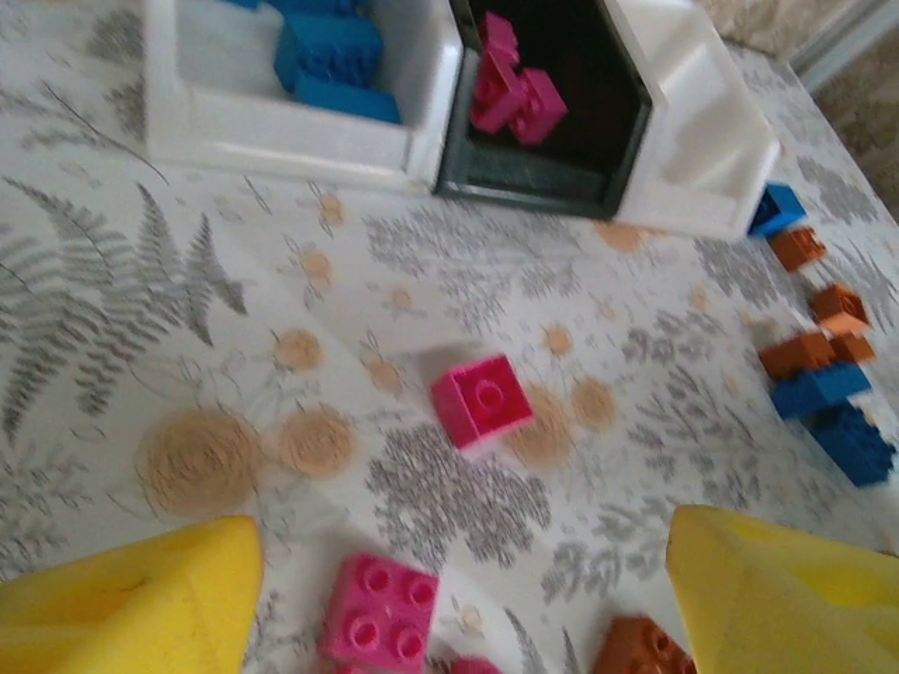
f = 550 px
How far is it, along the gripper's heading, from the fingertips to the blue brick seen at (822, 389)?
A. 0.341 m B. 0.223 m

B.

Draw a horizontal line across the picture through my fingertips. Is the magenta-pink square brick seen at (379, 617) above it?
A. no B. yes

A.

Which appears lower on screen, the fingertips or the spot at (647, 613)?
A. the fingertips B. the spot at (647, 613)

B.

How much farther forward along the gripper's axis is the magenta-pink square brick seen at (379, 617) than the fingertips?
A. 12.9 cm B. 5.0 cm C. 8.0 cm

B.

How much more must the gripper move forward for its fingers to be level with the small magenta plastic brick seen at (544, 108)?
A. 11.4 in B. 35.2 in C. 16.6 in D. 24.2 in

A.

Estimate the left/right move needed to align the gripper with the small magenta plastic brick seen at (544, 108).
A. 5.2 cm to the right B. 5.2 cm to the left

A.

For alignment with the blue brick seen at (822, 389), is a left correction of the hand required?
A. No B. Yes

A.

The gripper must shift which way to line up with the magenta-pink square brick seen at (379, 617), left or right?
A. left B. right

A.

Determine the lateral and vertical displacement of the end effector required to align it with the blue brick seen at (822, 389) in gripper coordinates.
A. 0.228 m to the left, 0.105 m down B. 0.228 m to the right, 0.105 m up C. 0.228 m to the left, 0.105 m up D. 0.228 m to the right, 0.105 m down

D.

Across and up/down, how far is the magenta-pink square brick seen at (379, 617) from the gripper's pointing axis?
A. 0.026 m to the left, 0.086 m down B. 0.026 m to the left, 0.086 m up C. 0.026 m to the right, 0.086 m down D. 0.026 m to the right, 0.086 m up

A.

